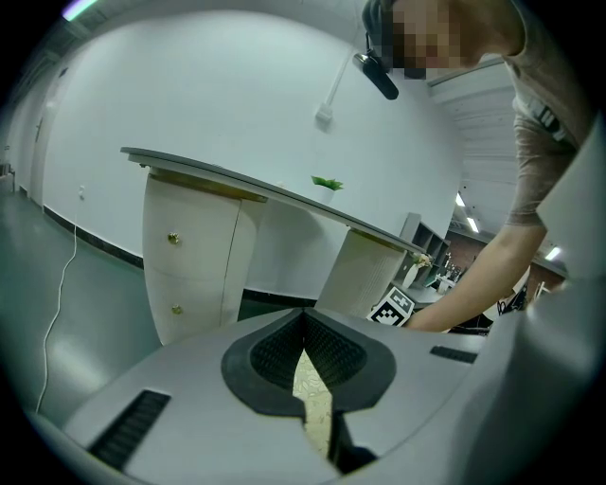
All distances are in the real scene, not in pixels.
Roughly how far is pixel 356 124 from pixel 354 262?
90.0cm

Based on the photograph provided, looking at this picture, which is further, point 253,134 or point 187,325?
point 253,134

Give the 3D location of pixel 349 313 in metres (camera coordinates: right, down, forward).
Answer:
(0.218, 0.343, 0.613)

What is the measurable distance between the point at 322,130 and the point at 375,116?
0.467 metres

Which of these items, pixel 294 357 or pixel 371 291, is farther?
pixel 371 291

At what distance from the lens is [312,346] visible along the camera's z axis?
3.49 inches

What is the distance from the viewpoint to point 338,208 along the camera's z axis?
921 mm

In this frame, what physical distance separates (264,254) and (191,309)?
55.8cm

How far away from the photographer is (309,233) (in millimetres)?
906

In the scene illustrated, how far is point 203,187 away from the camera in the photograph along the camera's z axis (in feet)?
0.815

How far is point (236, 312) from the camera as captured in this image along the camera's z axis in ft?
1.725

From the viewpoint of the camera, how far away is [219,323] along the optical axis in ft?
1.394

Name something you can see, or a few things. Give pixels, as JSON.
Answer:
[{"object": "seat", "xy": [312, 404]}]

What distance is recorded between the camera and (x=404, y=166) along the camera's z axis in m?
0.961

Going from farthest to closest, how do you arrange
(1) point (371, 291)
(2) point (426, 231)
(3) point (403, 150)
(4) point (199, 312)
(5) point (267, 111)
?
1. (2) point (426, 231)
2. (3) point (403, 150)
3. (5) point (267, 111)
4. (1) point (371, 291)
5. (4) point (199, 312)

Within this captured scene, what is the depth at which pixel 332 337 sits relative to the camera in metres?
0.072

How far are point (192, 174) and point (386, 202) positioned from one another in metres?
1.185

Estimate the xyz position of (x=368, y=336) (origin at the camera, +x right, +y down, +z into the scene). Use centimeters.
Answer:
(3.4, 5.0, 6.3)
